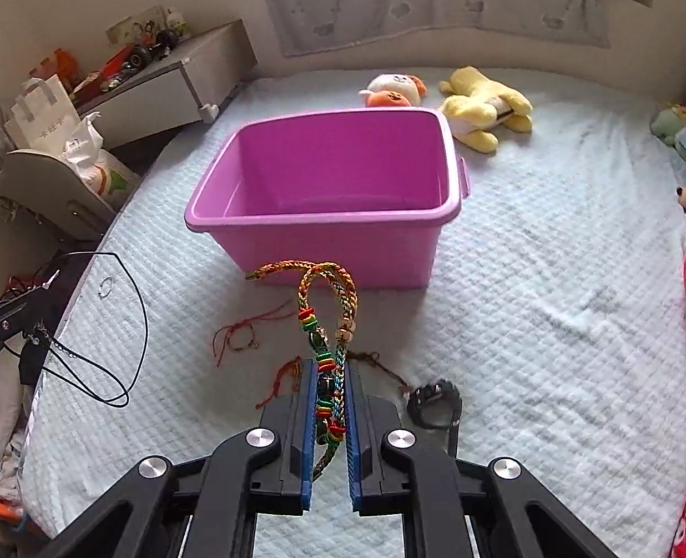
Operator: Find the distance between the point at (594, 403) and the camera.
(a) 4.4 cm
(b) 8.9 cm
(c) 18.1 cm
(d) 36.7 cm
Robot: d
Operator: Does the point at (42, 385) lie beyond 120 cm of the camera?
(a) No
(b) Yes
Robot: a
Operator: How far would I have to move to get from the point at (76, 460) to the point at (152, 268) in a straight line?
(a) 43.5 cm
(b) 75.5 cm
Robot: a
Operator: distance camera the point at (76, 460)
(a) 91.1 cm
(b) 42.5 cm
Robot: b
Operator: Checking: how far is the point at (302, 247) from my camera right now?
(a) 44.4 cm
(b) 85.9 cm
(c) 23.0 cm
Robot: a
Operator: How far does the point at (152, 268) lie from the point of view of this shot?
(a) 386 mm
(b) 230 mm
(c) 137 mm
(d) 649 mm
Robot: d
